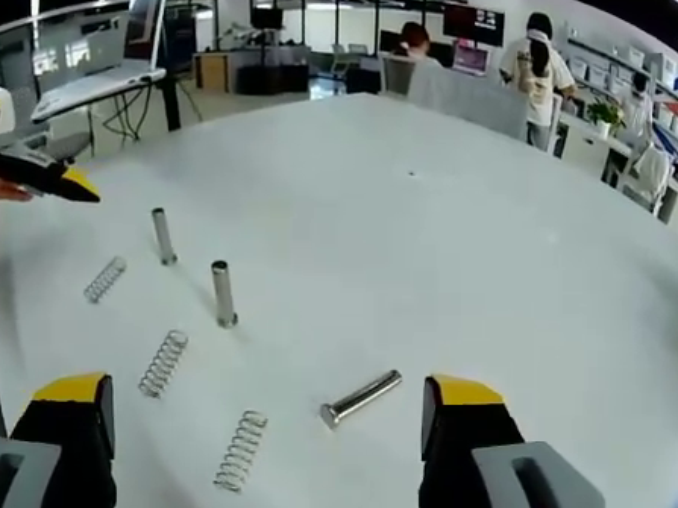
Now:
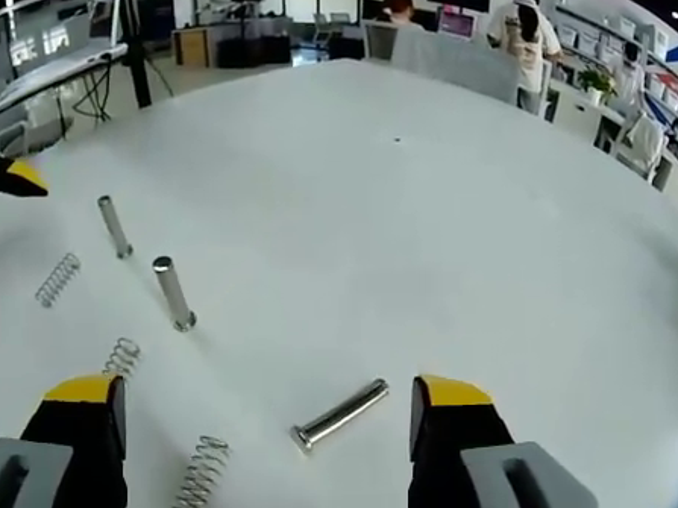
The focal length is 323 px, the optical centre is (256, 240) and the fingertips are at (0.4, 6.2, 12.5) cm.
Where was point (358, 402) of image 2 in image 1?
[378, 386]
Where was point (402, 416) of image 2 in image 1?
[415, 413]
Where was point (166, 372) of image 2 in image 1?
[210, 361]
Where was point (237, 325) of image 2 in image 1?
[274, 324]
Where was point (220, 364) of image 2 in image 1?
[260, 355]
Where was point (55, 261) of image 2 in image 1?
[103, 263]
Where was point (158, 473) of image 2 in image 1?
[204, 445]
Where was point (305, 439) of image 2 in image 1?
[334, 414]
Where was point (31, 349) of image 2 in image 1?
[78, 339]
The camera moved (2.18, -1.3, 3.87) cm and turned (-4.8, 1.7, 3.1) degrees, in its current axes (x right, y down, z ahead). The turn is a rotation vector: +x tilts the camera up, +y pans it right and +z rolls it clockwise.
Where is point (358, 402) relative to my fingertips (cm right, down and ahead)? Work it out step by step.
Same point in image 1: (378, 386)
Lens distortion: noticeable, but triangulation still works here
Corrected for the turn = (378, 386) rotated by (4.8, -1.7, -3.1) degrees = (370, 347)
Shift in y = 347 - 402 = -55 px
Pixels from centre = 347 - 240 = 107 px
Depth = (focal length * move down - pixels from centre * move ahead) / shift = (323 * (-1.3) - 107 * 3.87) / (-55) = (-419.9 - 414.09) / (-55) = -833.99 / (-55) = 15.2 cm
Right of the camera ≈ 5.5 cm
Down from the camera ≈ 8.8 cm
From the fingertips = (right, down, depth) - fingertips = (5.5, 8.8, 15.2) - (0.4, 6.2, 12.5) = (5.1, 2.6, 2.7) cm
Between the fingers? no
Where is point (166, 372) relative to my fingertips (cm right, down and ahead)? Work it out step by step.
Same point in image 1: (210, 361)
Lens distortion: too large to triangulate
Depth ≈ 18.2 cm
Right of the camera ≈ -5.6 cm
Down from the camera ≈ 8.2 cm
From the fingertips = (right, down, depth) - fingertips = (-5.6, 8.2, 18.2) - (0.4, 6.2, 12.5) = (-6.0, 2.0, 5.7) cm
Between the fingers? no
